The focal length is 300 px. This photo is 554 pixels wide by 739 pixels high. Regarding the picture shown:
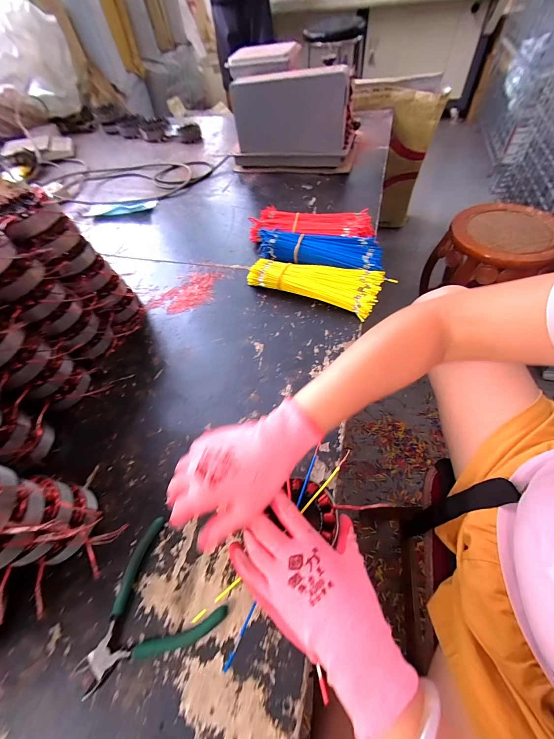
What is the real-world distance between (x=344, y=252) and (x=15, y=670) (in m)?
0.721

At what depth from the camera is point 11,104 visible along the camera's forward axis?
1.139 metres

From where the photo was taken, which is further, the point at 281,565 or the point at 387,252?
the point at 387,252

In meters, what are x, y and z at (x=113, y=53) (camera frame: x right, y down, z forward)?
(-0.827, -1.601, 1.513)

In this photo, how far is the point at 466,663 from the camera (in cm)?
33.8

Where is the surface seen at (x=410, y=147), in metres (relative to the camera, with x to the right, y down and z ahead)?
(0.514, -0.859, 1.153)

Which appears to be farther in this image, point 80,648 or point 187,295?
point 187,295

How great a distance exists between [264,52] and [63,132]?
0.948 metres

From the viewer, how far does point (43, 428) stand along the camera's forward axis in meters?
0.445

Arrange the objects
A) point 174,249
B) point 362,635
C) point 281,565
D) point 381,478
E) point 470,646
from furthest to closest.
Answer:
point 381,478, point 174,249, point 470,646, point 281,565, point 362,635

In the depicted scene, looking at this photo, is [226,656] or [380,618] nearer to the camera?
[380,618]

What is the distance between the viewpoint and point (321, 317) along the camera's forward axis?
53.6 cm

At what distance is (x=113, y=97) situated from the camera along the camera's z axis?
153.5 cm

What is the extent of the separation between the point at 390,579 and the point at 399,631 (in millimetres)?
100

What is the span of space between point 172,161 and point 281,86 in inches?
16.24

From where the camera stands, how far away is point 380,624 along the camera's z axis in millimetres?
231

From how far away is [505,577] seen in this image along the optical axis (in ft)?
1.043

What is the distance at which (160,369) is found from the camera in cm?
51.6

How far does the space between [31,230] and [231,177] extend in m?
0.658

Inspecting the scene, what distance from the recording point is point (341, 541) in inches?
11.77

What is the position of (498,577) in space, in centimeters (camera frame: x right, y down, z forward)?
(24.2, 22.7, 32.6)

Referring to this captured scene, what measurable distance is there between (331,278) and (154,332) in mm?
348

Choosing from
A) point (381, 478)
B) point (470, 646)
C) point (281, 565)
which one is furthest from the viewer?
point (381, 478)
